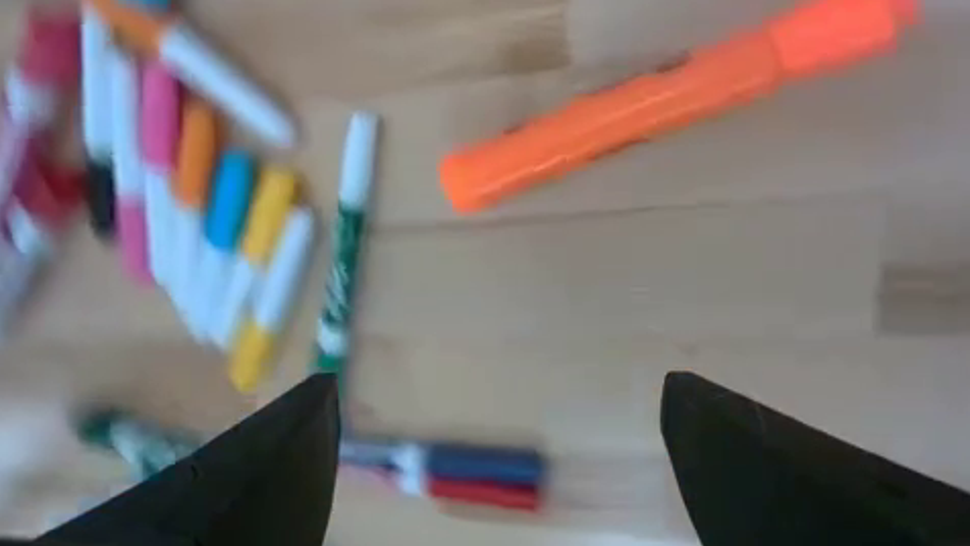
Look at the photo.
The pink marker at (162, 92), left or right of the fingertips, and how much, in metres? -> 0.104 metres to the left
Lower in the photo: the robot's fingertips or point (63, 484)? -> Point (63, 484)
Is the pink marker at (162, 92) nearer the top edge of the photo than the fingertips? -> Yes
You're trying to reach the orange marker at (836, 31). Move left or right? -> Right
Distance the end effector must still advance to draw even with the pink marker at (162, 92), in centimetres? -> 13.5 centimetres
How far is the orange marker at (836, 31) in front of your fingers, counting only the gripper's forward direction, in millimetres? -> 63 millimetres
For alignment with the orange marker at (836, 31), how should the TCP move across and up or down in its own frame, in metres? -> 0.079 metres to the right, 0.056 metres up
